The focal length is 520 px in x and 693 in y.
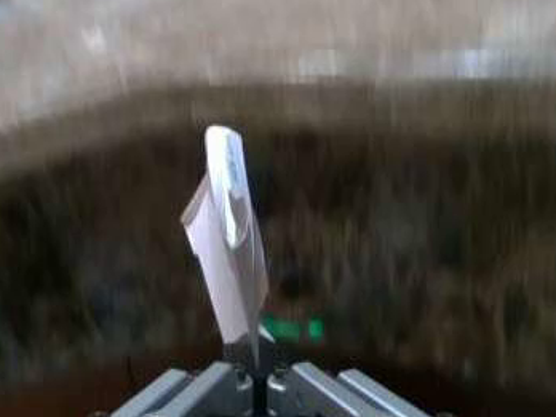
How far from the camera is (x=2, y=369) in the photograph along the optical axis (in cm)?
45.0

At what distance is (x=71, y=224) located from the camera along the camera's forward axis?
0.396m

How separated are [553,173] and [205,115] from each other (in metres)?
0.219

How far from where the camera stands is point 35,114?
35.2 cm

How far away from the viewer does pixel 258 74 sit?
348 mm

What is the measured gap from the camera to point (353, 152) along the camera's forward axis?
0.341 meters

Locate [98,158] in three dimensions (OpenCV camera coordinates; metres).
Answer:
(-0.135, -0.028, 0.376)

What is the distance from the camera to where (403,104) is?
322 millimetres

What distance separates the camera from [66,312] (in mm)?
434

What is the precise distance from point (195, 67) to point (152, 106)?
0.126 ft

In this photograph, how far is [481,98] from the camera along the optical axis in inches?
12.12

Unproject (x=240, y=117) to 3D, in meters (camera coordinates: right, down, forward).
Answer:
(-0.028, -0.048, 0.361)

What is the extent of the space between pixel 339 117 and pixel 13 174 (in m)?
0.238

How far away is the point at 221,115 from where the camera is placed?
0.365m

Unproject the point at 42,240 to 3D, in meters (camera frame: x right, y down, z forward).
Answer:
(-0.189, 0.019, 0.399)
